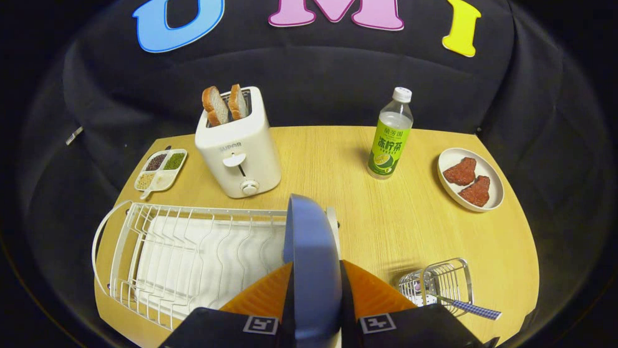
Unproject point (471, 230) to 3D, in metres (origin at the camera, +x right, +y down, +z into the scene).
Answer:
(0.330, 0.129, 0.302)

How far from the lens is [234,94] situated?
0.338 m

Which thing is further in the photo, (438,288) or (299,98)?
(299,98)

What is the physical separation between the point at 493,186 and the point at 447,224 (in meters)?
0.204

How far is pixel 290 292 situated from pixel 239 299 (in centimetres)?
2.8

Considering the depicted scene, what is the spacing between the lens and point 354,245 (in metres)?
0.319

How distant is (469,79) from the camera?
1.545ft

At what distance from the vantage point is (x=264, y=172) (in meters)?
0.355

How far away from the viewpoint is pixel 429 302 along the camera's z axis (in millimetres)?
210

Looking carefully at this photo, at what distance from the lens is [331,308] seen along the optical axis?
80 millimetres

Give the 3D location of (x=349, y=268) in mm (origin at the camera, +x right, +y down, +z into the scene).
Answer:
(26, 72, 120)

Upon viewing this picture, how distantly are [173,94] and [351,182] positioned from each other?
1.979 ft

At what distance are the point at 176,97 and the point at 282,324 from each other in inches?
27.34

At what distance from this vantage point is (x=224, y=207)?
1.240 feet

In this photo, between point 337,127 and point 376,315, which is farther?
point 337,127

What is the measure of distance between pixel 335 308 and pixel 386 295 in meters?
0.028

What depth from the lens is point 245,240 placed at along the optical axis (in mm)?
314

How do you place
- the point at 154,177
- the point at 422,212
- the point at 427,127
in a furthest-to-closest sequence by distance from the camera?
the point at 427,127 > the point at 154,177 > the point at 422,212

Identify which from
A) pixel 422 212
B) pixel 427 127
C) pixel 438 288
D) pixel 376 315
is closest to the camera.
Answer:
pixel 376 315

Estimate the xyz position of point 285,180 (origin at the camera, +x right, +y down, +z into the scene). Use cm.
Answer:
(-5.0, 1.6, 42.5)

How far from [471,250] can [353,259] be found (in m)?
0.242

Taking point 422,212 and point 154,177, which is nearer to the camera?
point 422,212

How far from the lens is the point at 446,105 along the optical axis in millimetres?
571
